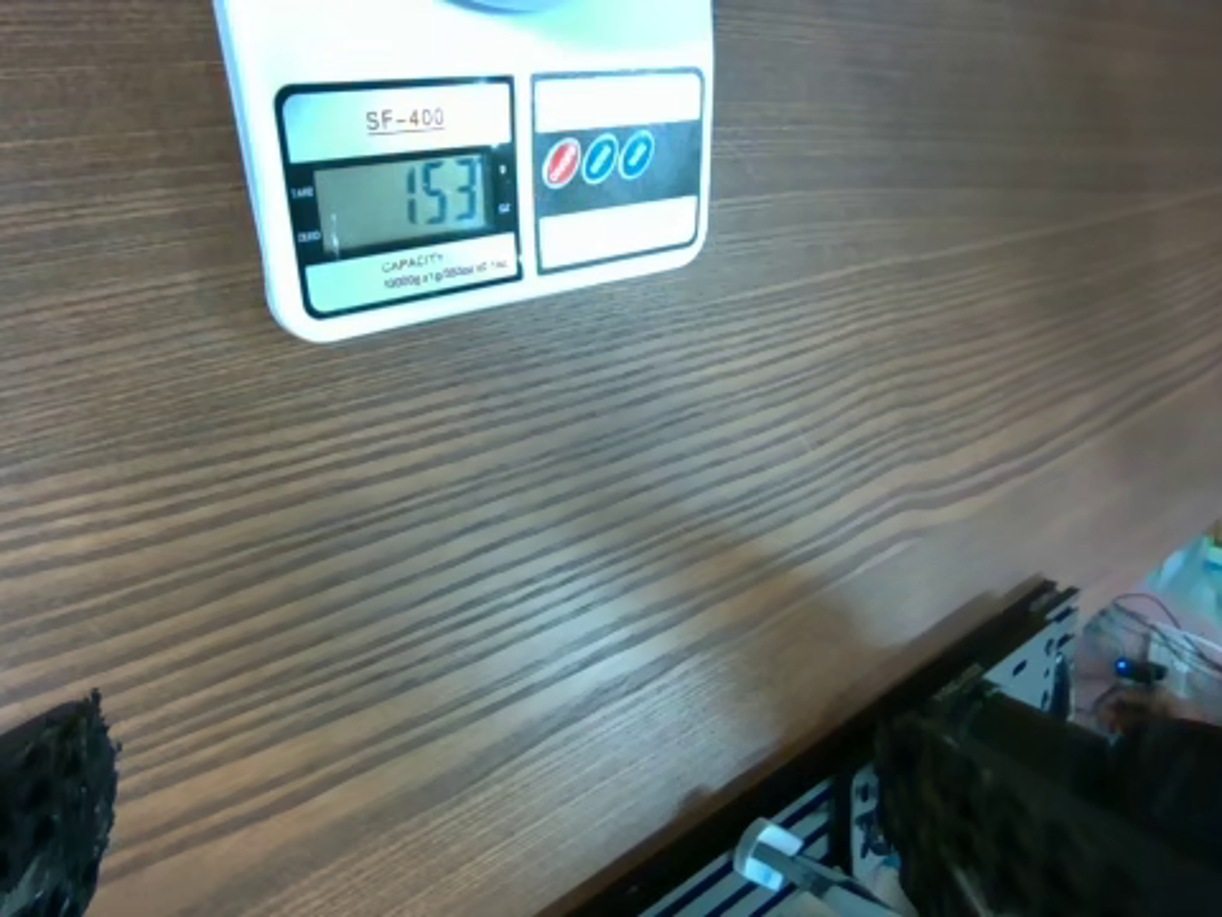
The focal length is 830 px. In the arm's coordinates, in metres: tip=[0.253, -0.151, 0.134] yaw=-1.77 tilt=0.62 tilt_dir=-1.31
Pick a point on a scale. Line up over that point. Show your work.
Scale: pixel (477, 136)
Where the gripper would land: (210, 492)
Offset right in the picture ≈ 0.070 m
Offset up in the picture ≈ 0.094 m
Picture right, in the arm's axes = (cos(yaw), sin(yaw)) = (cos(-1.77), sin(-1.77)) = (-0.198, -0.980)
Picture up, in the arm's axes = (-sin(yaw), cos(yaw)) = (0.980, -0.198)
Move = offset right * picture right + offset up * picture up = 0.070 * (-0.198, -0.980) + 0.094 * (0.980, -0.198) = (0.078, -0.087) m
Target = tip + move = (0.253, -0.151) + (0.078, -0.087) = (0.331, -0.238) m
Length of the move = sqrt(0.078^2 + (-0.087)^2) = 0.117 m
Lined up before the move (within 0.02 m)? 0.117 >= 0.02, so no
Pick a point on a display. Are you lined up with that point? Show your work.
Display: pixel (416, 199)
Where the gripper would land: (210, 492)
Offset right in the picture ≈ 0.052 m
Offset up in the picture ≈ 0.076 m
Picture right, in the arm's axes = (cos(yaw), sin(yaw)) = (cos(-1.77), sin(-1.77)) = (-0.198, -0.980)
Picture up, in the arm's axes = (-sin(yaw), cos(yaw)) = (0.980, -0.198)
Move = offset right * picture right + offset up * picture up = 0.052 * (-0.198, -0.980) + 0.076 * (0.980, -0.198) = (0.064, -0.066) m
Target = tip + move = (0.253, -0.151) + (0.064, -0.066) = (0.317, -0.217) m
Length of the move = sqrt(0.064^2 + (-0.066)^2) = 0.092 m
Lined up (within 0.02 m)? 0.092 >= 0.02, so no
